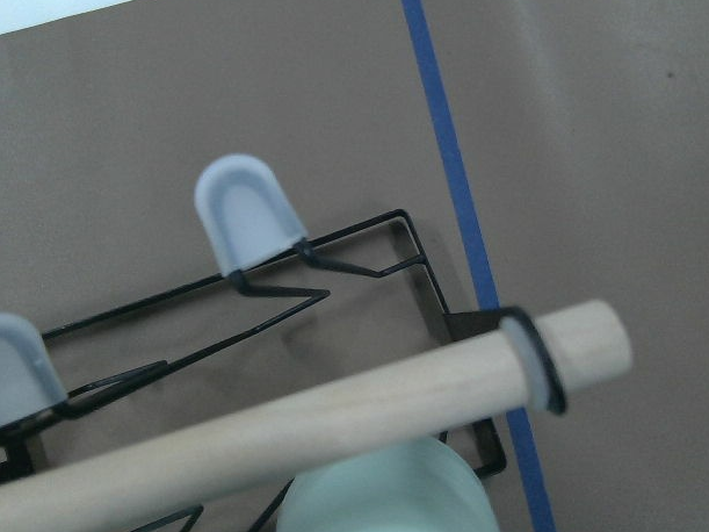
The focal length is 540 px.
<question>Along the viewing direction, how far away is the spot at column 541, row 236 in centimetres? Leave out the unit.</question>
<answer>27</answer>
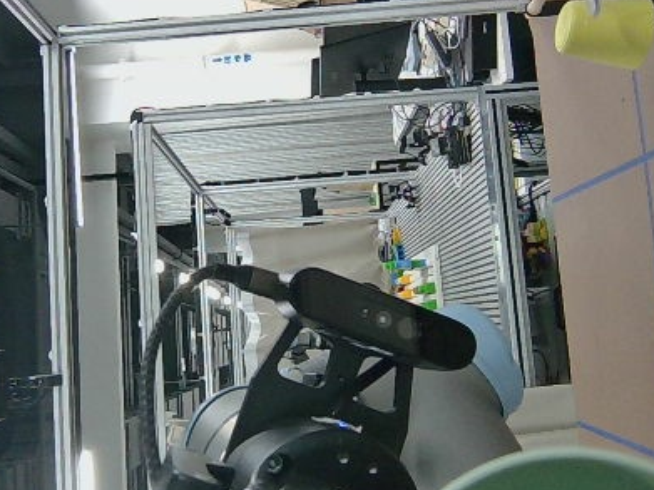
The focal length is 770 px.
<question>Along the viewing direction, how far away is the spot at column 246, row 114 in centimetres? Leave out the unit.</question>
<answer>227</answer>
